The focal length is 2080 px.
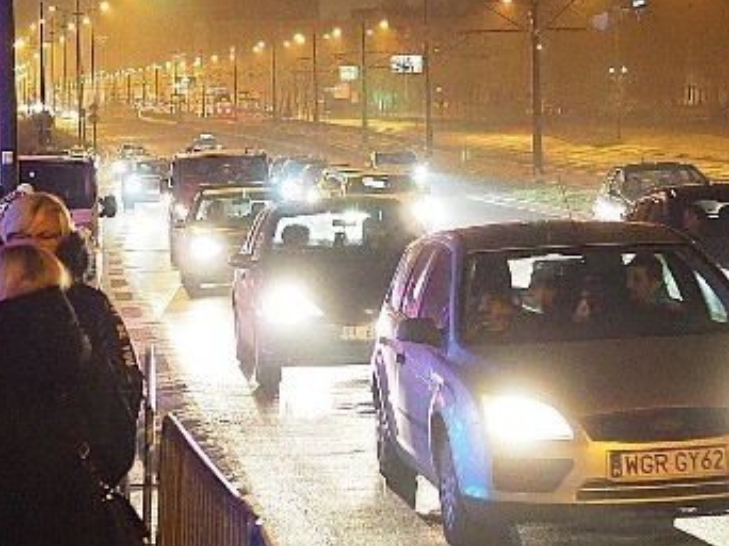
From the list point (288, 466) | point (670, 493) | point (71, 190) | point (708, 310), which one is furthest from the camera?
point (71, 190)

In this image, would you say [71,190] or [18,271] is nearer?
[18,271]

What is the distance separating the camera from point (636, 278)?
1206 cm

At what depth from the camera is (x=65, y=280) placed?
6088mm

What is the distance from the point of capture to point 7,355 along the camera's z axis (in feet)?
19.2

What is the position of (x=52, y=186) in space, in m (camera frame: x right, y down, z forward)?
(-5.50, -1.52, 36.55)

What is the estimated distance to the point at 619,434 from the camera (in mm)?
9778

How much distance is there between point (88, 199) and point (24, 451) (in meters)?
31.5

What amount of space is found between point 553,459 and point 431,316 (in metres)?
1.89

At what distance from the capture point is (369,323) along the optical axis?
18.9 metres

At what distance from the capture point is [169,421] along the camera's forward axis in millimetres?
7397

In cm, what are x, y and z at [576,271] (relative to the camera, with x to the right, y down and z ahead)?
(121, -1, 1189)

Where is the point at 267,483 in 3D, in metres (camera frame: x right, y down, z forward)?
(-0.61, 1.31, 13.08)

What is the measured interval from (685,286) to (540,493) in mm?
2245

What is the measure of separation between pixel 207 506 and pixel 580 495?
396 cm

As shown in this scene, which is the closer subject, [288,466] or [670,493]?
[670,493]

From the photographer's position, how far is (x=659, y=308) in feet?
37.6

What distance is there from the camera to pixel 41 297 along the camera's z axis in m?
5.93

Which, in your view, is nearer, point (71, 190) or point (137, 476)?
point (137, 476)

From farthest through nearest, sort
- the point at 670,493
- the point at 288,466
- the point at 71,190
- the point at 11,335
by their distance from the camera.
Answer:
the point at 71,190 → the point at 288,466 → the point at 670,493 → the point at 11,335

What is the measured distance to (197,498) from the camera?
20.8 feet

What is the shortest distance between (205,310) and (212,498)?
22.2 meters

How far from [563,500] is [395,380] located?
261 centimetres
